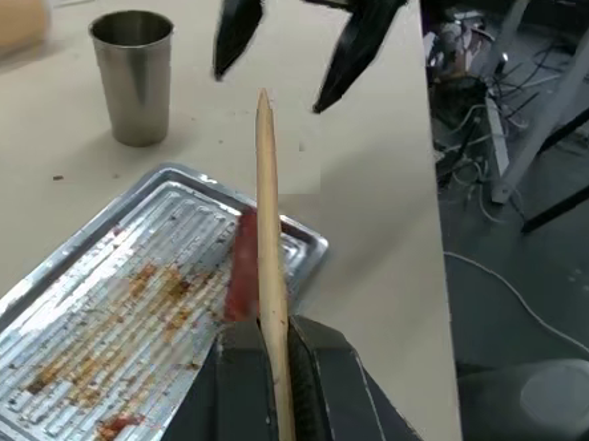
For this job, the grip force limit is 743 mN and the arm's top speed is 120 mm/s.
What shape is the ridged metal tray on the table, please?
The tray is rectangular with rounded corners.
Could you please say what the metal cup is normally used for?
Holding drinks
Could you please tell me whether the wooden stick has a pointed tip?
Yes, the wooden stick has a pointed tip.
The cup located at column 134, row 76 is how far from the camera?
Roughly 365 mm
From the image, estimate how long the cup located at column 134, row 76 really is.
Roughly 95 mm
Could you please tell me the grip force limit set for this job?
743 mN
